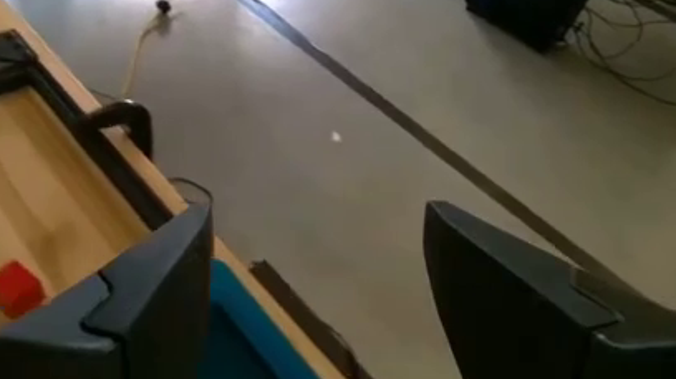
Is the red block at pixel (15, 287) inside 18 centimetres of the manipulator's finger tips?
No.
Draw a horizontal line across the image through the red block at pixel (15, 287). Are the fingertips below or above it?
Above.
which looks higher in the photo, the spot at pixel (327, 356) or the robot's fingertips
The robot's fingertips.
